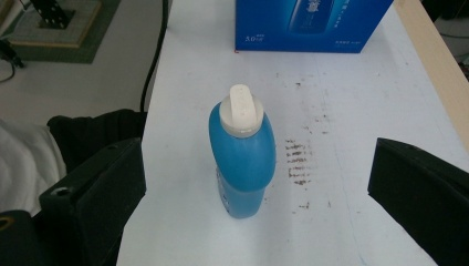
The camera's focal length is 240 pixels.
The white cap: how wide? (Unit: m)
0.033 m
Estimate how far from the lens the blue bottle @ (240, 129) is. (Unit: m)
0.170 m
